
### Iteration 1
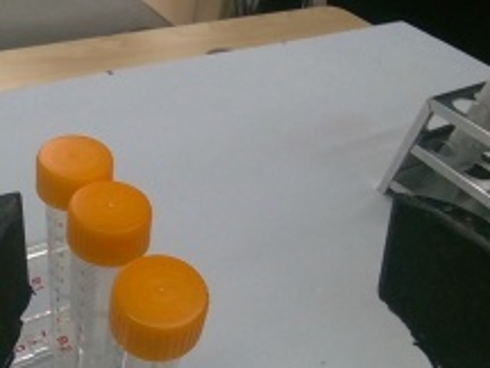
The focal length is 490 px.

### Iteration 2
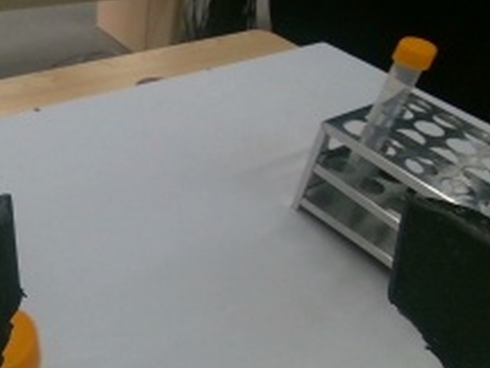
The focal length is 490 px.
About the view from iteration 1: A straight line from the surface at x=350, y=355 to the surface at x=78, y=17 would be 212.5 cm long.
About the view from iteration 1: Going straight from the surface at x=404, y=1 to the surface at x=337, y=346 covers 125.9 cm.
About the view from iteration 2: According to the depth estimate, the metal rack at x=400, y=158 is 31.5 cm from the camera.
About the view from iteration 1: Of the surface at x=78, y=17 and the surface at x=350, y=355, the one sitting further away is the surface at x=78, y=17.
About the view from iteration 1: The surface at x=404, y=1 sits 134.1 cm from the camera.
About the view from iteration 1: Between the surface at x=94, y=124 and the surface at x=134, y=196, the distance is 24.5 cm.
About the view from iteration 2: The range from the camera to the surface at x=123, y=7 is 202.3 cm.
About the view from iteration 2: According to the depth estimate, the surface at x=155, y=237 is 31.6 cm from the camera.
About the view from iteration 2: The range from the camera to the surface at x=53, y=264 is 27.8 cm.
